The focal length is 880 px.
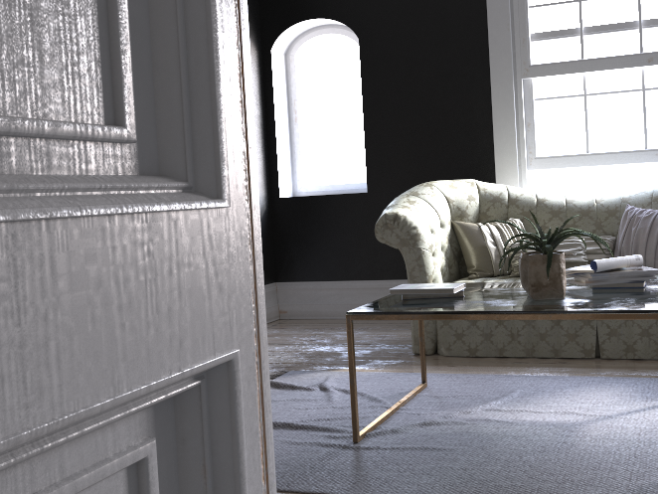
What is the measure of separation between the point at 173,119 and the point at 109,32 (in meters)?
0.11

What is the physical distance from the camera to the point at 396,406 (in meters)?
4.27

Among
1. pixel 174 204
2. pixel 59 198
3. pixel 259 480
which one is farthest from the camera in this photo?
pixel 259 480

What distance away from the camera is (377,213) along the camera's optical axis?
7510mm

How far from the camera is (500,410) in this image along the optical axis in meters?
4.15

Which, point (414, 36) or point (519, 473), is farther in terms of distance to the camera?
point (414, 36)

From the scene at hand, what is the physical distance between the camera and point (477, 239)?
6074mm

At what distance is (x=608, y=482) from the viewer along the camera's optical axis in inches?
121

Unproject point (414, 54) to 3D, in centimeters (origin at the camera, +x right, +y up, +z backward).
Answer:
(72, 160, -728)

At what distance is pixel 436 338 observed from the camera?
225 inches

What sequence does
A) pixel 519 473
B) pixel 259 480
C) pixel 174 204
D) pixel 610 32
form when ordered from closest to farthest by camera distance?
1. pixel 174 204
2. pixel 259 480
3. pixel 519 473
4. pixel 610 32

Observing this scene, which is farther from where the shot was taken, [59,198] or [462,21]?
[462,21]

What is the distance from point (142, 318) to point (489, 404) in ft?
12.0

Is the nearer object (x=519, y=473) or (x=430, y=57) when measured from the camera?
(x=519, y=473)

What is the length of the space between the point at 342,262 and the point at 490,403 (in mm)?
3507

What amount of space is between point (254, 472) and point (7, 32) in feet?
1.78

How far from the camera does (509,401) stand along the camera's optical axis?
433cm

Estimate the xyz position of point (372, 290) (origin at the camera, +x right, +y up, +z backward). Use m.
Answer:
(0.37, -0.37, -7.56)

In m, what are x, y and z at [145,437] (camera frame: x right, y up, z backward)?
(-0.18, -0.19, -0.87)

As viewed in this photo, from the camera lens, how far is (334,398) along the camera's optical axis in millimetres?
4594

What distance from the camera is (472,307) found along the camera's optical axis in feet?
11.9

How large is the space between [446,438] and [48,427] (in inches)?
127

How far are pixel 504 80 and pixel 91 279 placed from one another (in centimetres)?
649
